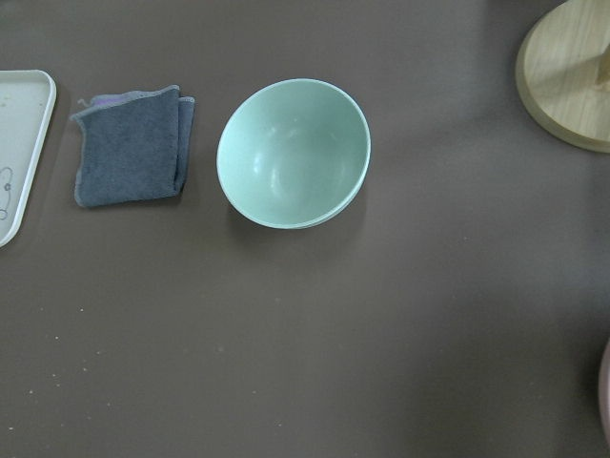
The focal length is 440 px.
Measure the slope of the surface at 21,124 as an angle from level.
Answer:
roughly 1 deg
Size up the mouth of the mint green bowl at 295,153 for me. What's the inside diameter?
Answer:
roughly 5.0 in
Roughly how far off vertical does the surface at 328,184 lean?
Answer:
roughly 79 deg
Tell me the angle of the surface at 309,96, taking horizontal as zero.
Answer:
roughly 63 deg
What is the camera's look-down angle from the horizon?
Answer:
roughly 69 deg
